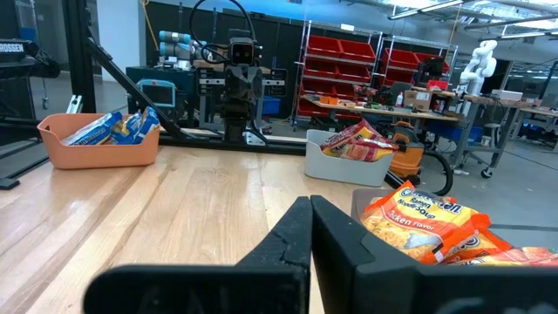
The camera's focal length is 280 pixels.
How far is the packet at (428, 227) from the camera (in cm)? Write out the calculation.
Physical size ~ 11.3 cm
Opposite edges: (373, 203), (464, 243)
Size in pixels = sqrt((464 - 373)**2 + (243 - 203)**2) = 99 px
Distance from the camera = focal length * physical size / size in pixels = 280 * 11.3 / 99 = 32.0 cm
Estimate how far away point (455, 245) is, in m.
0.297
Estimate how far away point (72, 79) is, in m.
0.645
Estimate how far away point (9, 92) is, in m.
2.648
